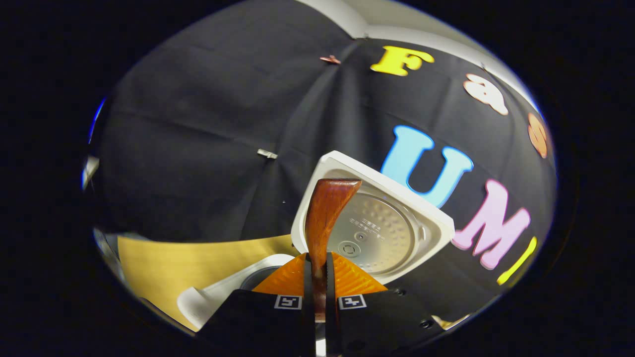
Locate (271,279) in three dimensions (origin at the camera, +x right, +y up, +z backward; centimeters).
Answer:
(-3.2, -7.5, -8.6)

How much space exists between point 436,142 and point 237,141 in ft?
3.007

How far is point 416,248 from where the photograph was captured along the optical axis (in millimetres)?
189

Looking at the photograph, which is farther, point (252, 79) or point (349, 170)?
point (252, 79)

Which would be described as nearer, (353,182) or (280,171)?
(353,182)

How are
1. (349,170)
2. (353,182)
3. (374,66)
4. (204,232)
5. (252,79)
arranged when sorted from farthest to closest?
1. (204,232)
2. (252,79)
3. (374,66)
4. (349,170)
5. (353,182)

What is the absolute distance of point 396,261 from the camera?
8.48 inches

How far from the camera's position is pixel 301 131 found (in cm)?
65.8

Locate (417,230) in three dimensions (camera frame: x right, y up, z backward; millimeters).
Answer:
(143, -78, -186)

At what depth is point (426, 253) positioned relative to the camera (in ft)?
0.575

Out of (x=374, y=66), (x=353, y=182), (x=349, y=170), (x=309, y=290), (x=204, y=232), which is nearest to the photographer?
(x=309, y=290)

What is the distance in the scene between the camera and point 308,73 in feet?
1.955

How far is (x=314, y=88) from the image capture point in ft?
1.992

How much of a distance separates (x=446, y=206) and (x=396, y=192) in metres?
0.449

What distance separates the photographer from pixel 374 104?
53.7 centimetres

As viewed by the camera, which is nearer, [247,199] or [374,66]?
[374,66]

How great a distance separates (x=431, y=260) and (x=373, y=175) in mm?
560

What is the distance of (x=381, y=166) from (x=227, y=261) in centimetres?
61.0

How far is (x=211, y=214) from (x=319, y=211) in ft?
3.485

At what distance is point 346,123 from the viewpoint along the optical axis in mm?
582

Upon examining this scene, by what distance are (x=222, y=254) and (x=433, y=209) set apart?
0.484m

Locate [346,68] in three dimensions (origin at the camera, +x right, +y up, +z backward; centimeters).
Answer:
(13.0, 59.5, -54.2)

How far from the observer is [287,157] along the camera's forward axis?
2.268 ft
